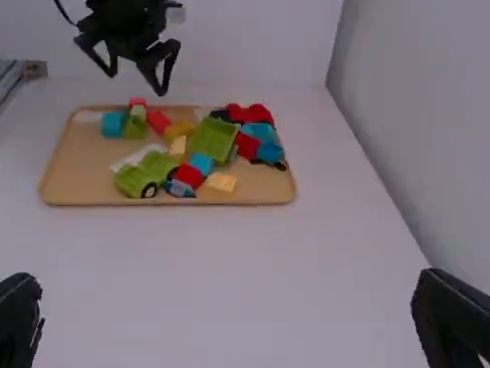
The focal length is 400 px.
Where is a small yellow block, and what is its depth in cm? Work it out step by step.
Location: (223, 182)
Opposite edges: (209, 177), (234, 185)
Size in the image = √((234 - 209)² + (185 - 177)²) = 26 px
True size ≈ 4.0 cm
Distance from the camera = focal length · true size / size in the image = 400 · 4.0 / 26 = 61.5 cm
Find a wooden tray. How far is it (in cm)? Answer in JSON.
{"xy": [78, 175], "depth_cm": 59.9}
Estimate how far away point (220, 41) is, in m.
0.838
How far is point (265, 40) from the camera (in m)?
0.843
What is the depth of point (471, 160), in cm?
47.9
